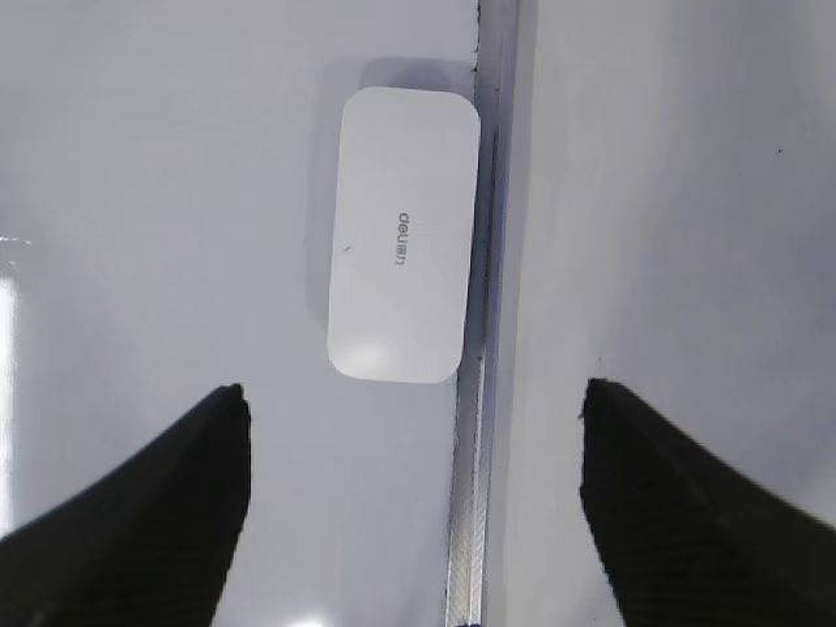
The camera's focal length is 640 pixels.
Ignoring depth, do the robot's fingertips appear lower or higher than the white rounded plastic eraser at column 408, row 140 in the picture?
lower

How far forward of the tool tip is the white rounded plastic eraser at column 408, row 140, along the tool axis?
7.2 in

